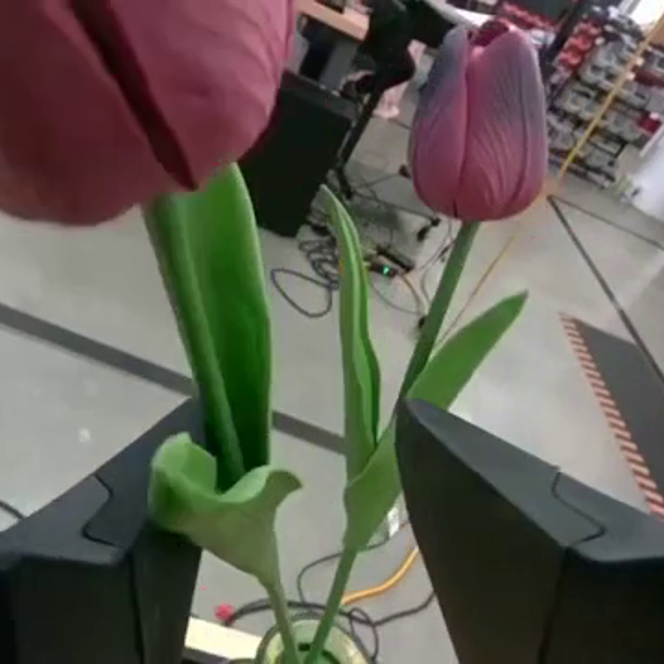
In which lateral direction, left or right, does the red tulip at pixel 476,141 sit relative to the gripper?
right
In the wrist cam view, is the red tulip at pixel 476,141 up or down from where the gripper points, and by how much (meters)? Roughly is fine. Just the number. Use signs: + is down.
-0.05
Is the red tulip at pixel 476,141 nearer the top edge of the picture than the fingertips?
yes
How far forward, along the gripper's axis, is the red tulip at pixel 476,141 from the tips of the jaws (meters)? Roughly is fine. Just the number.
0.03
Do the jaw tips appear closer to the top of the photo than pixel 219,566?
yes
